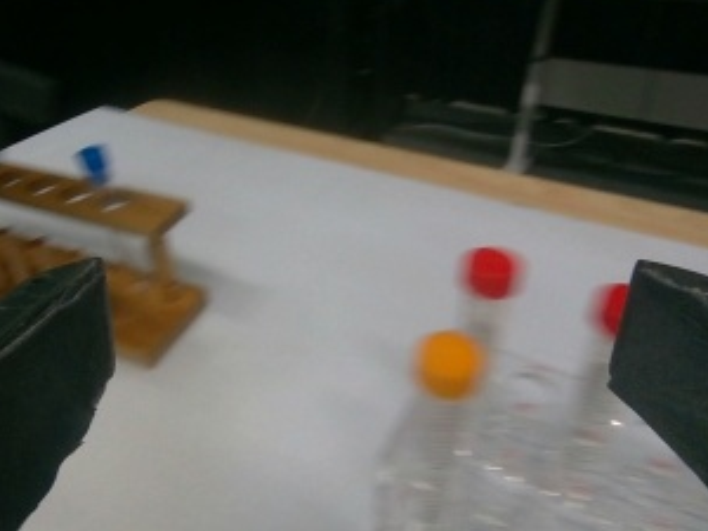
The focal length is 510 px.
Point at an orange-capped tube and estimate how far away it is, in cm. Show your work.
Position in the image: (447, 364)
Endpoints: (450, 331), (450, 400)
Span in the image = 400 − 331 = 69 px
True span ≈ 2.2 cm
Distance = focal length × true span ÷ span in the image = 510 × 2.2 ÷ 69 = 16.3 cm
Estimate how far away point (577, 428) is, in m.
0.197
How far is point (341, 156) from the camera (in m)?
0.594
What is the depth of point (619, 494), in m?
0.185
